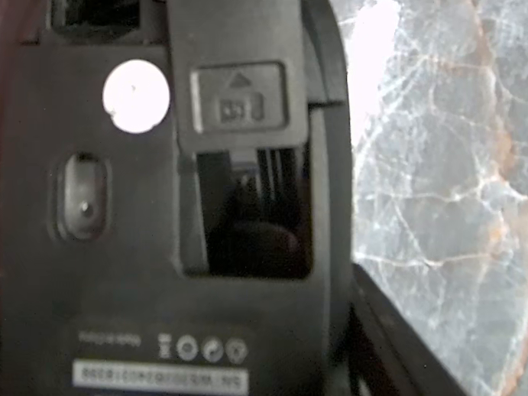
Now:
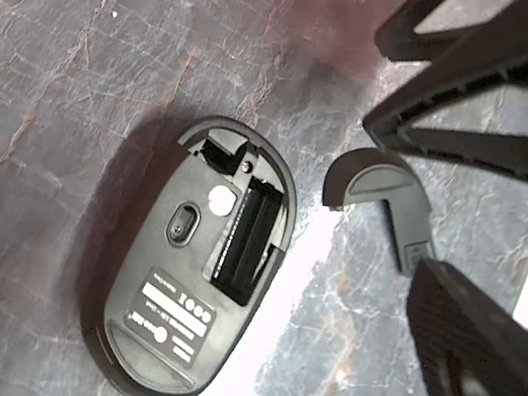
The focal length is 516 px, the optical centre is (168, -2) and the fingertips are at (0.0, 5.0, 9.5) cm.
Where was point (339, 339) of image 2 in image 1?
[523, 256]
